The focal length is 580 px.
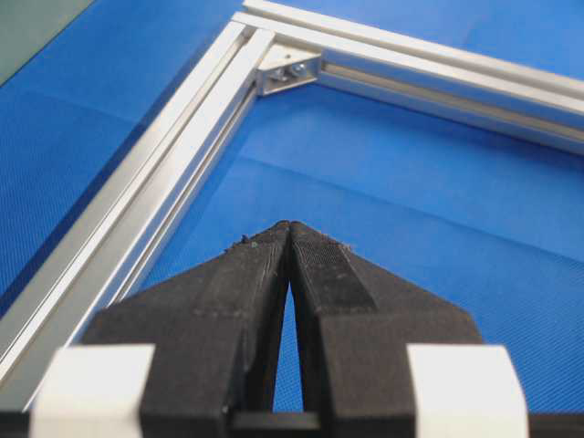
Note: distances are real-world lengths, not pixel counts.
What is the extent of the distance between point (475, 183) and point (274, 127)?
0.378 ft

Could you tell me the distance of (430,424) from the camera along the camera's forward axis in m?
0.060

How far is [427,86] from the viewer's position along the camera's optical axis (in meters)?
0.338

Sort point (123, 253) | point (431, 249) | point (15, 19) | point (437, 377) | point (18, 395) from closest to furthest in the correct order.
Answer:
point (437, 377) → point (18, 395) → point (123, 253) → point (431, 249) → point (15, 19)

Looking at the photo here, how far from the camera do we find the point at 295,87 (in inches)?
13.99

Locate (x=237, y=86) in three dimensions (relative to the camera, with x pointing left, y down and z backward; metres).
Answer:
(0.024, -0.070, -0.317)

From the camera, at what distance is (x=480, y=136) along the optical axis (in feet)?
1.102

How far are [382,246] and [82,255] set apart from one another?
0.137 meters

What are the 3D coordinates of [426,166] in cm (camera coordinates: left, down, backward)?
(-7.9, -2.7, -31.8)

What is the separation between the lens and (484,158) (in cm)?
32.5

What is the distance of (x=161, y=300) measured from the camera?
8.3 centimetres

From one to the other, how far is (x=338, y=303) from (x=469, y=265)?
212mm

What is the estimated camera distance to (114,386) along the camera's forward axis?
2.50 inches

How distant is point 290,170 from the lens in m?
0.310

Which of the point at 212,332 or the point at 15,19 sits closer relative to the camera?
the point at 212,332

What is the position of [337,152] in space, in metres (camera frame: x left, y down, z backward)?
(-0.031, -0.034, -0.320)

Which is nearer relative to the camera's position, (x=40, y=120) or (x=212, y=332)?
(x=212, y=332)

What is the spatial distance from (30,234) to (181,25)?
18.7cm

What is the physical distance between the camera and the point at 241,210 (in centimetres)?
29.0

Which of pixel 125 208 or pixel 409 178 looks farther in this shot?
pixel 409 178

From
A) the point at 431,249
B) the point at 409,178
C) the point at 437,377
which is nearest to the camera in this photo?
the point at 437,377

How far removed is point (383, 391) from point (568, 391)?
0.213 metres

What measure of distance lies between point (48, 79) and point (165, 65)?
0.229 feet
